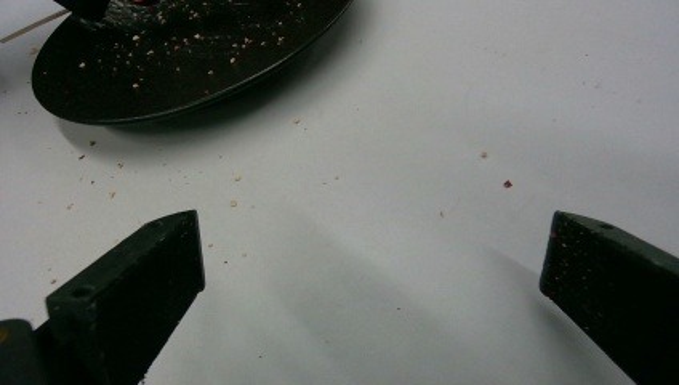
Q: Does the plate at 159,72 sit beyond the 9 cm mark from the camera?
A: yep
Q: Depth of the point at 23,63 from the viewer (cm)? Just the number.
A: 26.9
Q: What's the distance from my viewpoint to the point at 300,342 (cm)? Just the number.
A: 10.8
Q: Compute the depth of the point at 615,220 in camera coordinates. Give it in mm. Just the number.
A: 110
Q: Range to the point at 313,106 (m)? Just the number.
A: 0.171
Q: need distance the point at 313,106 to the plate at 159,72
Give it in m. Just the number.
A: 0.099
